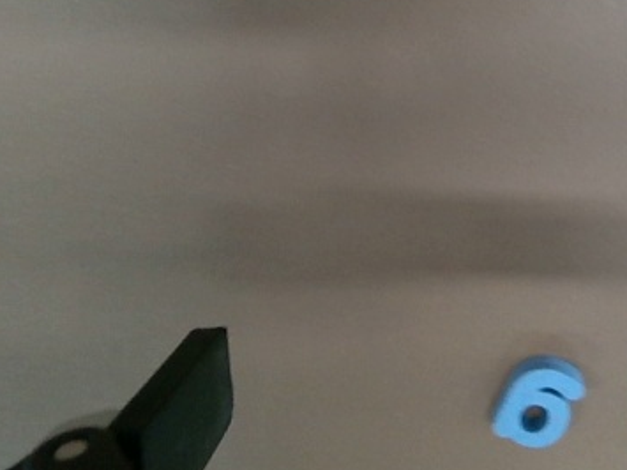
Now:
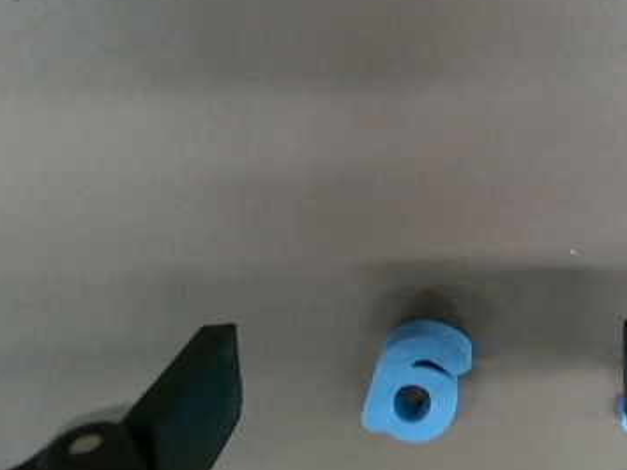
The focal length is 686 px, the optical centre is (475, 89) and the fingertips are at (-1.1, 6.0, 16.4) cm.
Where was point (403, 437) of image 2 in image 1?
[524, 442]
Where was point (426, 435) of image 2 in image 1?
[543, 442]
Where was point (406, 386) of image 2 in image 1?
[530, 405]
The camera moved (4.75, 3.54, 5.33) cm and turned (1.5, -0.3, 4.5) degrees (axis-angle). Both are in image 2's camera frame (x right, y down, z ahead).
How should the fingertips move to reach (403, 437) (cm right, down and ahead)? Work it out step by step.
Same point in image 1: (524, 442)
Lens distortion: small
With the camera's turn undone = (524, 442) rotated by (-1.5, 0.3, -4.5) degrees = (557, 460)
Parallax in x = 557 - 403 = 154 px
Pixels from centre = 557 - 475 = 82 px
Depth = (focal length · move right - pixels from centre · move ahead) / parallax = (686 · 4.75 - 82 · 5.33) / 154 = (3258.5 - 437.06) / 154 = 2821.44 / 154 = 18.3 cm
Right of the camera = (x - centre x) · depth / focal length = (403 - 475) · 18.3 / 686 = -1.9 cm
Down from the camera = (y - centre y) · depth / focal length = (437 - 89) · 18.3 / 686 = 9.3 cm
From the fingertips = (right, down, depth) - fingertips = (-1.9, 9.3, 18.3) - (-1.1, 6.0, 16.4) = (-0.8, 3.3, 1.9) cm
Would the fingertips close on that exact spot? no
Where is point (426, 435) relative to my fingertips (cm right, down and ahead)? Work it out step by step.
Same point in image 1: (543, 442)
Lens distortion: small
With the camera's turn undone = (543, 442) rotated by (-1.5, 0.3, -4.5) degrees = (576, 459)
Parallax in x = 576 - 426 = 150 px
Pixels from centre = 576 - 475 = 101 px
Depth = (focal length · move right - pixels from centre · move ahead) / parallax = (686 · 4.75 - 101 · 5.33) / 150 = (3258.5 - 538.33) / 150 = 2720.17 / 150 = 18.1 cm
Right of the camera = (x - centre x) · depth / focal length = (426 - 475) · 18.1 / 686 = -1.3 cm
Down from the camera = (y - centre y) · depth / focal length = (435 - 89) · 18.1 / 686 = 9.1 cm
From the fingertips = (right, down, depth) - fingertips = (-1.3, 9.1, 18.1) - (-1.1, 6.0, 16.4) = (-0.2, 3.1, 1.7) cm
Would the fingertips close on that exact spot? no
